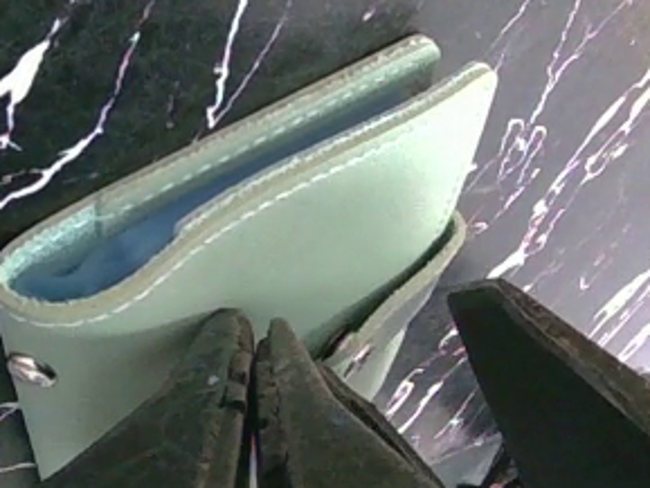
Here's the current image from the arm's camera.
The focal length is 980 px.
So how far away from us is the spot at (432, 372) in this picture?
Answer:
roughly 280 millimetres
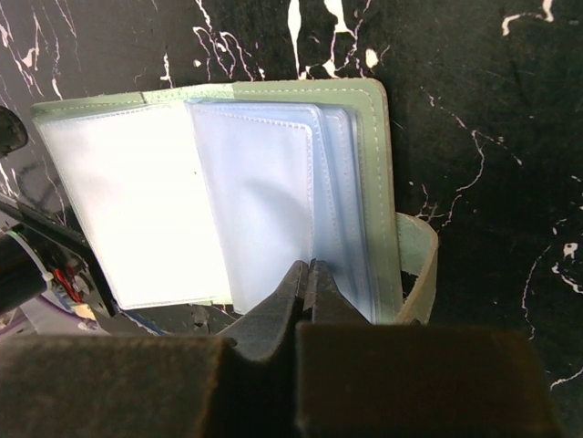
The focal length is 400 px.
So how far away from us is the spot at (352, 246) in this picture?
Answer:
roughly 134 millimetres
